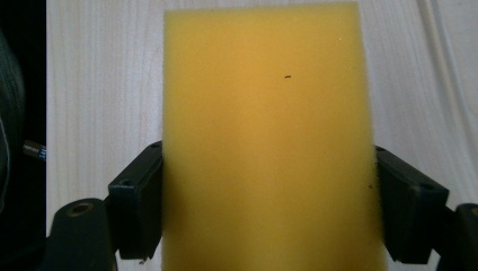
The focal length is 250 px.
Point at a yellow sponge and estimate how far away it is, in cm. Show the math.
Location: (271, 194)
Opposite edges: (164, 137), (371, 137)
Apparent span = 371 - 164 = 207 px
Physical span: about 6.6 cm
Distance = focal length * physical span / apparent span = 250 * 6.6 / 207 = 8.0 cm
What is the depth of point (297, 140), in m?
0.08
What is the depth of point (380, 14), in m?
0.14
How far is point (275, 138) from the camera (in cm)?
7.6
